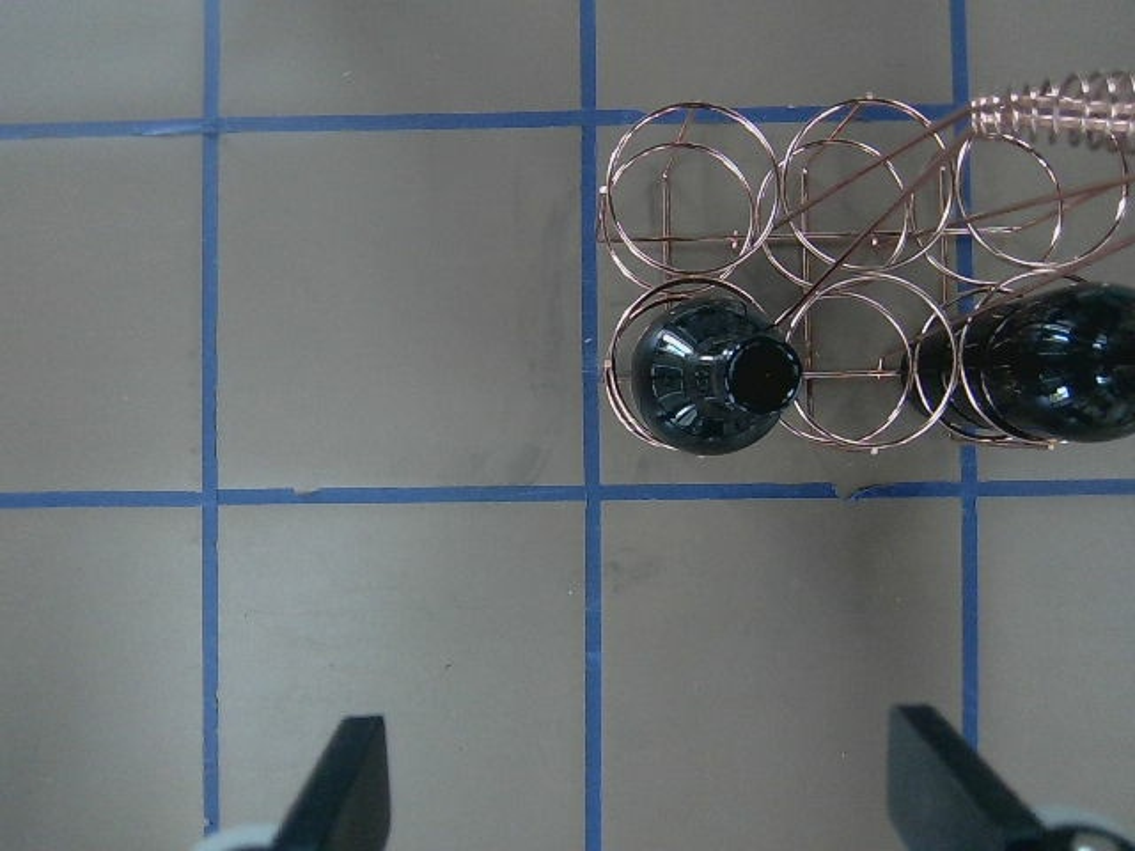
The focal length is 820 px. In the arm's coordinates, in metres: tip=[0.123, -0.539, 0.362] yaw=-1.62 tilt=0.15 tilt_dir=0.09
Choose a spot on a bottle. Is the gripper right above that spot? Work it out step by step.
Bottle: at (715, 373)
Spot straight below the gripper: (606, 550)
Offset right in the image: about 0.035 m
Offset up in the image: about 0.083 m
Image right, in the arm's axes = (cos(yaw), sin(yaw)) = (cos(-1.62), sin(-1.62)) = (-0.049, -0.999)
Image up, in the arm's axes = (-sin(yaw), cos(yaw)) = (0.999, -0.049)
Move = offset right * image right + offset up * image up = 0.035 * (-0.049, -0.999) + 0.083 * (0.999, -0.049) = (0.081, -0.039) m
Goal = tip + move = (0.123, -0.539) + (0.081, -0.039) = (0.204, -0.578) m
Length of the move = sqrt(0.081^2 + (-0.039)^2) = 0.090 m
Lined up (within 0.02 m)? 0.090 >= 0.02, so no
